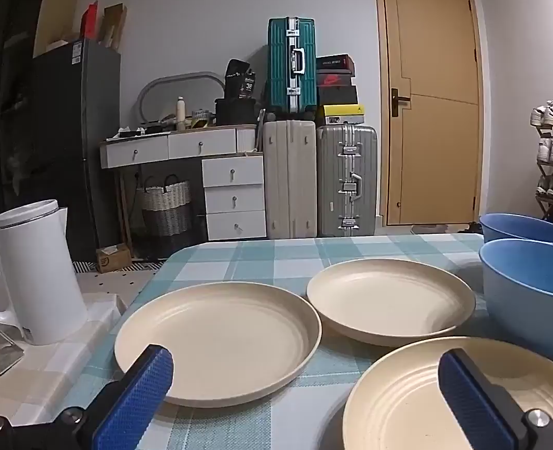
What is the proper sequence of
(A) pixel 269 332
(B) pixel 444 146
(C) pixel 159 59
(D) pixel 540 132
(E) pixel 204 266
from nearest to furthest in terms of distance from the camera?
(A) pixel 269 332 → (E) pixel 204 266 → (D) pixel 540 132 → (C) pixel 159 59 → (B) pixel 444 146

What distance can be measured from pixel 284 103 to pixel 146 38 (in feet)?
5.103

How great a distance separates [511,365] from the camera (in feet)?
0.744

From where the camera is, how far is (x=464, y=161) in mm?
2670

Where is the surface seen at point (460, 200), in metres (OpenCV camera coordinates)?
(1.795, -0.273, 2.755)

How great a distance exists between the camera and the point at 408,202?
277.3 cm

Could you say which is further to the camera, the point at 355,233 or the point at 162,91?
the point at 162,91

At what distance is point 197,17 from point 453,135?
2.570 meters

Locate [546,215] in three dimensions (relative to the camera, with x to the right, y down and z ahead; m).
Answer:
(1.946, -0.126, 1.692)

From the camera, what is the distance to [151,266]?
203.5 cm

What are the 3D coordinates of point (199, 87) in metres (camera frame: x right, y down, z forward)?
(-0.641, -1.124, 2.370)

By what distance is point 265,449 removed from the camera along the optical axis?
0.199 metres

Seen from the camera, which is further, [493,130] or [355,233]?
[493,130]

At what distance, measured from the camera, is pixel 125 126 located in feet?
8.160

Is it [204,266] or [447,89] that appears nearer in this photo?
[204,266]

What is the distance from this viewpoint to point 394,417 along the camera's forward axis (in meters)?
0.207

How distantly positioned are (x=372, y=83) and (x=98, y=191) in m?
2.383

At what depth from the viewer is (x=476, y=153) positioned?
2651mm

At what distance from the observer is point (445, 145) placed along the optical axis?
2642 mm

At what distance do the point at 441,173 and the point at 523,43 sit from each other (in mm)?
1604

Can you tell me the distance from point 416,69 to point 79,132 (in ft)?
9.321

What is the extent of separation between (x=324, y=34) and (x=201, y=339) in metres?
2.749

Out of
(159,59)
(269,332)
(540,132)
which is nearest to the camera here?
(269,332)
